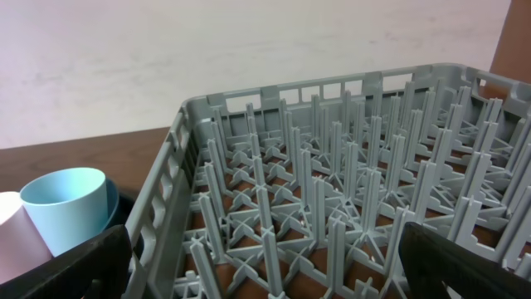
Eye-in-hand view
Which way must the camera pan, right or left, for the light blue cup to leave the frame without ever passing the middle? Right.
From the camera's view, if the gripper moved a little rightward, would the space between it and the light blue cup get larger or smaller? Larger.
